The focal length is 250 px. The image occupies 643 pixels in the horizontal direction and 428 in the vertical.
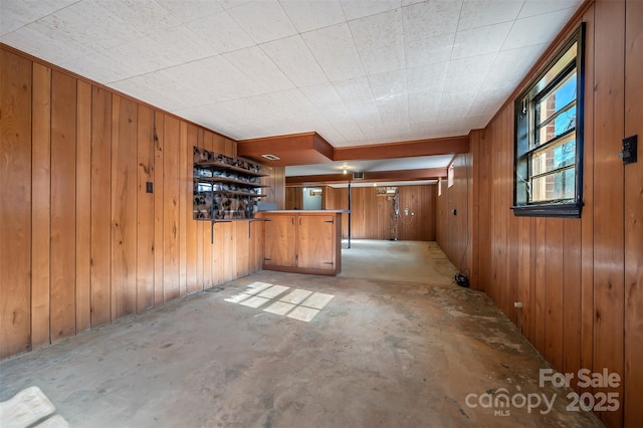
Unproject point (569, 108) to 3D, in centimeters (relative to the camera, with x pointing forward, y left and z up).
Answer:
(167, -167, 72)

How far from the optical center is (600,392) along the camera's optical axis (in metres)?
1.29

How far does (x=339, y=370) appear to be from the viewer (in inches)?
66.9

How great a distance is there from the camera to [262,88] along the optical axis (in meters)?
2.45

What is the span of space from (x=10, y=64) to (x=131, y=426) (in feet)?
8.52

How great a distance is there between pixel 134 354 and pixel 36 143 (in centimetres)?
182

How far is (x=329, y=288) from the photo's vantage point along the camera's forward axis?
358 cm

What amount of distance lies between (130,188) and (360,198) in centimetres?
875

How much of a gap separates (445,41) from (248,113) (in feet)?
7.14

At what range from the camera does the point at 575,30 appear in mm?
1525

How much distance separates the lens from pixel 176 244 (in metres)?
3.13

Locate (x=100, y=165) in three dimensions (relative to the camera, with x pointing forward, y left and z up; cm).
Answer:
(236, 210, 46)

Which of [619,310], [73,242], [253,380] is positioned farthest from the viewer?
[73,242]

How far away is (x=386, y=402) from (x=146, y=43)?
2.83m

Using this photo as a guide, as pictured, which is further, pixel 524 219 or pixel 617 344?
pixel 524 219

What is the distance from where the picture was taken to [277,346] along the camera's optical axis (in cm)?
201

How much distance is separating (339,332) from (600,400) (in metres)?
1.62

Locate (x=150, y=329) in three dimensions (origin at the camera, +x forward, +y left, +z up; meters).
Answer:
(2.30, 1.59, -1.07)

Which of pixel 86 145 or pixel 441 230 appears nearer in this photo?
pixel 86 145

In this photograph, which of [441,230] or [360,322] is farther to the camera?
[441,230]

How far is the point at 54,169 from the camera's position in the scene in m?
2.06

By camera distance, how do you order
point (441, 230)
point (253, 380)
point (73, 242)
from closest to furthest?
1. point (253, 380)
2. point (73, 242)
3. point (441, 230)

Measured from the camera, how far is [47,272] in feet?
6.60
